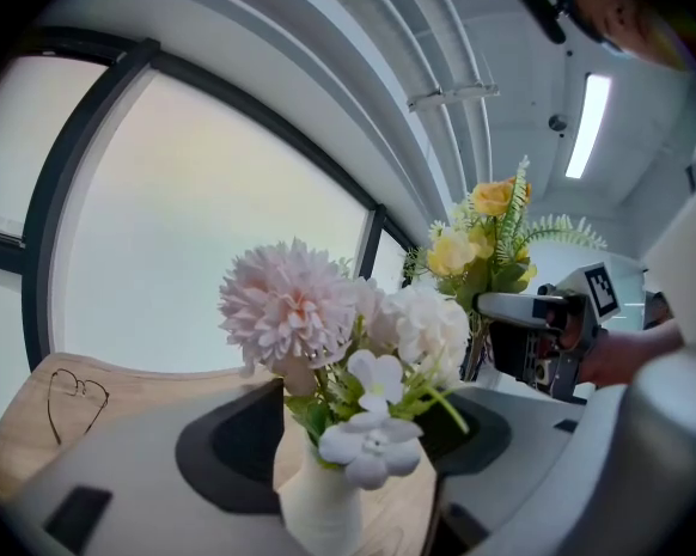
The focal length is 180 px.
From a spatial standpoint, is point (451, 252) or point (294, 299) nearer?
point (294, 299)

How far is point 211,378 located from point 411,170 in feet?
5.15

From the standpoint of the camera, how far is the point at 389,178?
1.04 m

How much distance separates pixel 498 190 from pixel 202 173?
3.017ft

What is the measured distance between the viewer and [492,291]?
0.529 ft

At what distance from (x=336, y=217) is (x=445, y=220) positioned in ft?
4.06

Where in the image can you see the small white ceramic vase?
[322,509]

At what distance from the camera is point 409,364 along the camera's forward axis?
0.233 ft

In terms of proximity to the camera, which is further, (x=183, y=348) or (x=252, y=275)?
(x=183, y=348)

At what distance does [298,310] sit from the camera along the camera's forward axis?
0.08 meters

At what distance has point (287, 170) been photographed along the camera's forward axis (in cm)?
86.0

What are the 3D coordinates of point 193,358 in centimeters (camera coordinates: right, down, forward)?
(-69.3, 34.9, 61.1)

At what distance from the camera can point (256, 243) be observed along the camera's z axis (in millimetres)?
803

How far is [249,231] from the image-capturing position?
0.77 meters

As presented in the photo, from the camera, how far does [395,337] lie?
0.253ft

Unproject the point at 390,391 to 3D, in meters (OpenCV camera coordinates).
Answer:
(0.017, 0.046, 0.064)

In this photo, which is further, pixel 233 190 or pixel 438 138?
pixel 438 138

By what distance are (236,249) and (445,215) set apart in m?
1.81
